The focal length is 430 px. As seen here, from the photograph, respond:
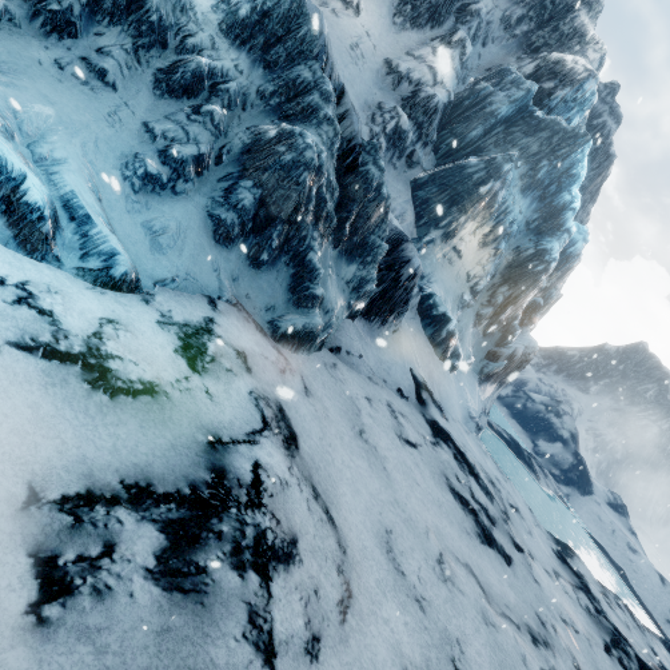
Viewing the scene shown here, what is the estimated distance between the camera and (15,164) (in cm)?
493

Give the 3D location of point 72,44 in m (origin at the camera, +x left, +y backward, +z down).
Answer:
(4.09, -7.06, -4.53)

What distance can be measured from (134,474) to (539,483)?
3455 centimetres

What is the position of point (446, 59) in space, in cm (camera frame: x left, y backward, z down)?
(-609, -2355, -1489)

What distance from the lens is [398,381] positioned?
1410 centimetres

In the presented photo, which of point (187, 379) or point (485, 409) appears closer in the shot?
point (187, 379)

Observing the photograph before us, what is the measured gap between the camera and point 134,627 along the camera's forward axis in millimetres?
3172

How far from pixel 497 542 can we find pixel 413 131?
18576 millimetres

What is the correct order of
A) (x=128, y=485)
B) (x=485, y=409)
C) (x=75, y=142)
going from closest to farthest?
(x=128, y=485)
(x=75, y=142)
(x=485, y=409)

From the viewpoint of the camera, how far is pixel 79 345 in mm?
4709

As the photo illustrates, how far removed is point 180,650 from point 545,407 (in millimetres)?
54656

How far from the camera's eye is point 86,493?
3686 mm

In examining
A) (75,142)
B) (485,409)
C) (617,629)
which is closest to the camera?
(75,142)

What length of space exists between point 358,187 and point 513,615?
10.8m

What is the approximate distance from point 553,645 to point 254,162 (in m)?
12.5

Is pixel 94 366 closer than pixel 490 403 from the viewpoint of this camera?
Yes

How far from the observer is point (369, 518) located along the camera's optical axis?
7.01 m

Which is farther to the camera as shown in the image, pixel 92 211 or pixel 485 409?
pixel 485 409

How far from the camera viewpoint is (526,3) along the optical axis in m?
29.3

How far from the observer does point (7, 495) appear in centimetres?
332

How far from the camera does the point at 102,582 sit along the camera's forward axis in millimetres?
3253

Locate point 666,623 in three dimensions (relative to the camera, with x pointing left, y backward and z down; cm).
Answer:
(-2814, -3405, 2452)

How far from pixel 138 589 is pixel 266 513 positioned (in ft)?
5.28
